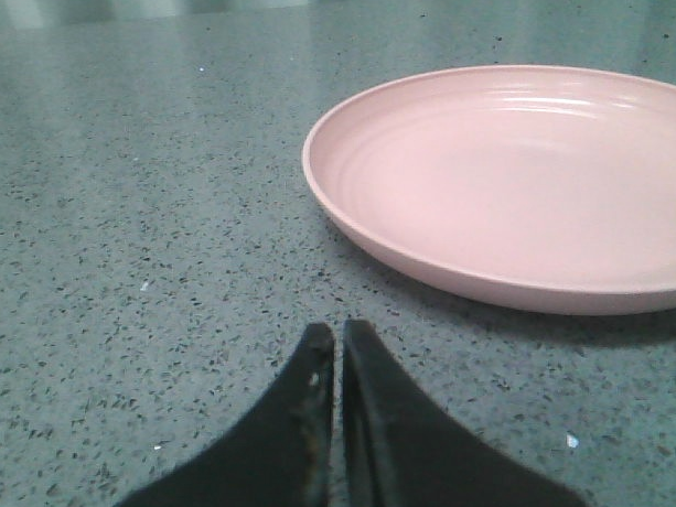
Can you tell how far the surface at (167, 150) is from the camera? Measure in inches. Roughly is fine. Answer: 13 in.
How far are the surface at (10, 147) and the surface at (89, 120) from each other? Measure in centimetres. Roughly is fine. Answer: 5 cm.
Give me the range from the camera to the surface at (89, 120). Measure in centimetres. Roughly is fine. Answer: 36 cm.
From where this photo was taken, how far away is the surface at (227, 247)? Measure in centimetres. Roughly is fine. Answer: 24 cm.
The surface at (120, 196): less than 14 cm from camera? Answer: No.
